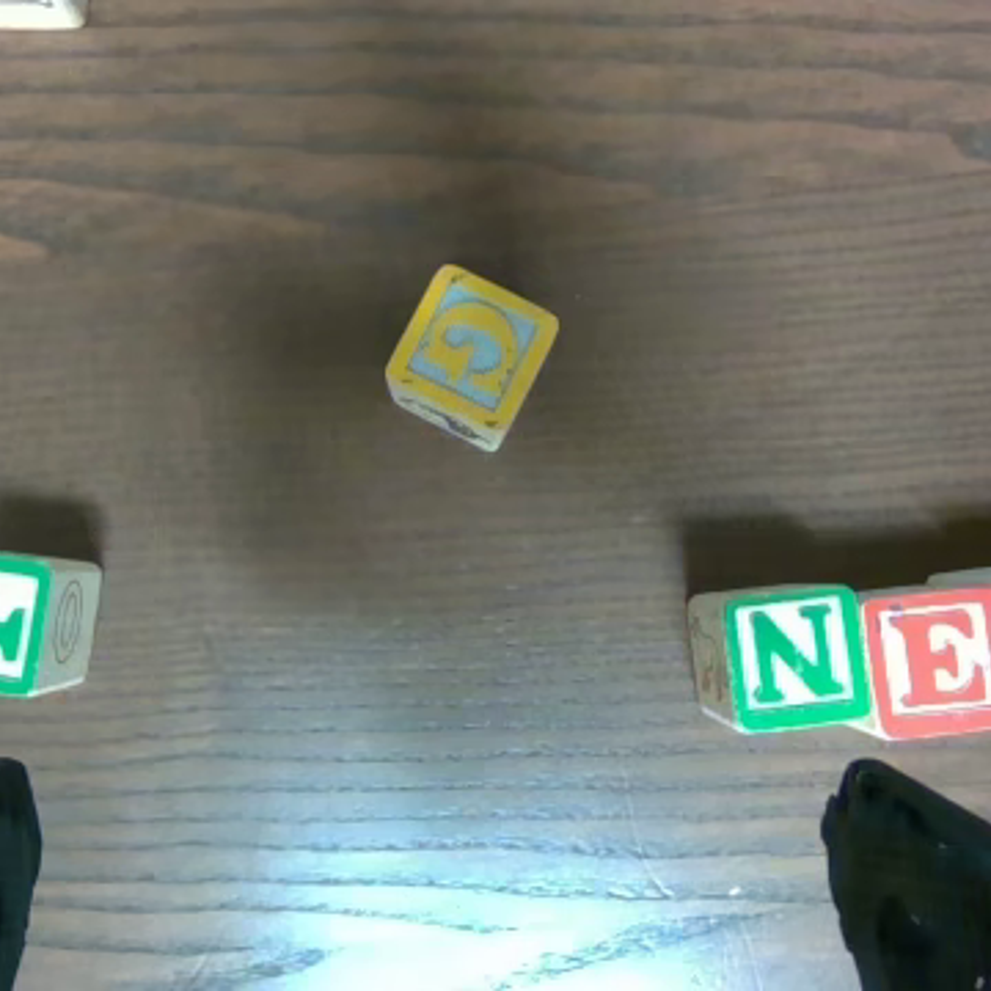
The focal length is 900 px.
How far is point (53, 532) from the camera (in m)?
0.229
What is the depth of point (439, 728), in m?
0.222
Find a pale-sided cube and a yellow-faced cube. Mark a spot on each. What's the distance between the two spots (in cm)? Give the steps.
Pale-sided cube: pixel (6, 615), depth: about 19.7 cm
Yellow-faced cube: pixel (477, 342), depth: about 19.9 cm
Difference in the image plane: about 12.0 cm
Depth difference = 19.9 - 19.7 = 0.2 cm
Distance = sqrt(difference in the image plane^2 + depth difference^2) = sqrt(12.0^2 + 0.2^2) = 12.0 cm
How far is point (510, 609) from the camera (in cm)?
22.4
